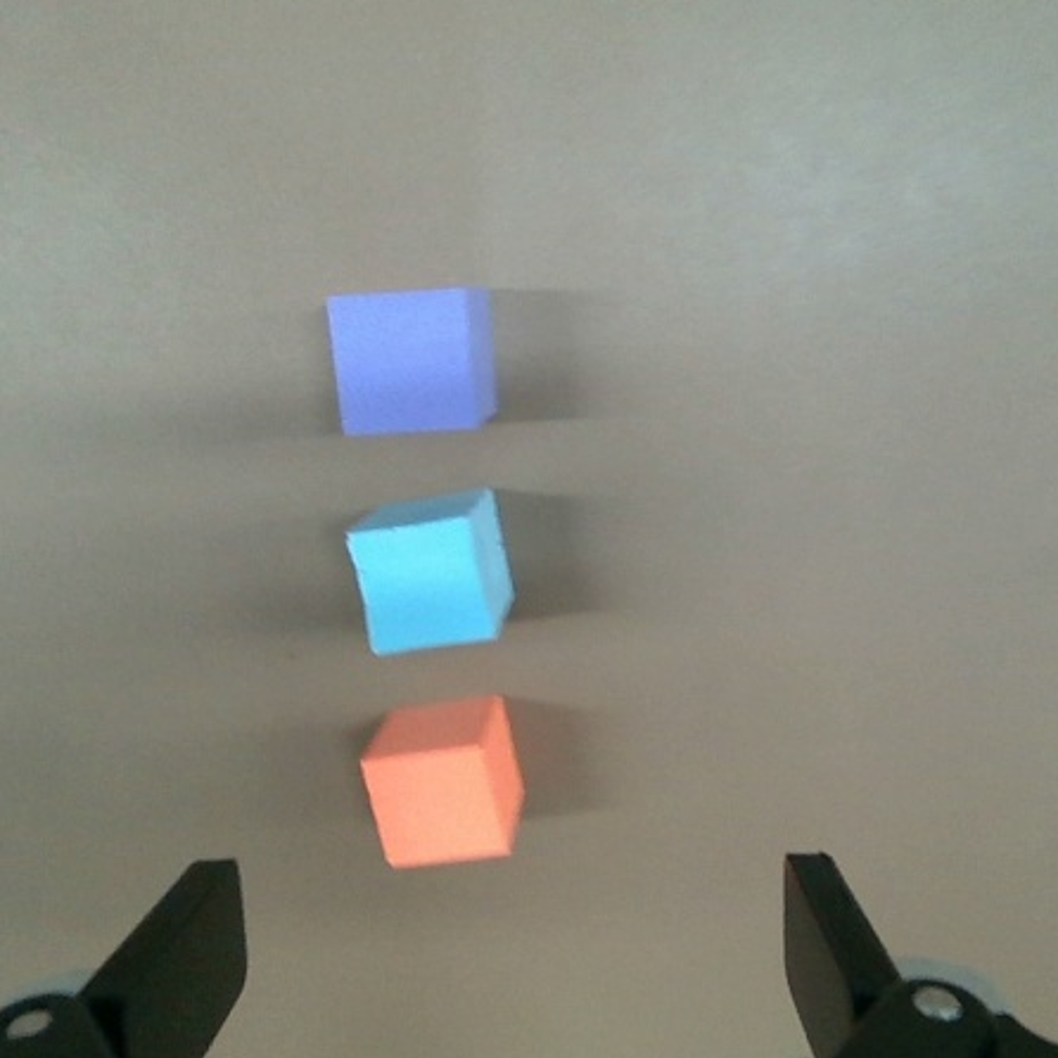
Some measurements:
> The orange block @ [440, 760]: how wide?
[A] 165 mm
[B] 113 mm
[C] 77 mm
[C] 77 mm
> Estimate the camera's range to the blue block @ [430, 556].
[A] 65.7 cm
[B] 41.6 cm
[B] 41.6 cm
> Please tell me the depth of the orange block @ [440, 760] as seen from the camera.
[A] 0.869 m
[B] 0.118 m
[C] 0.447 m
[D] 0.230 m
[C] 0.447 m
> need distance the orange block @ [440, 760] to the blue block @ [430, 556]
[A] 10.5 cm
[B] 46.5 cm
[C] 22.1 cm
[A] 10.5 cm
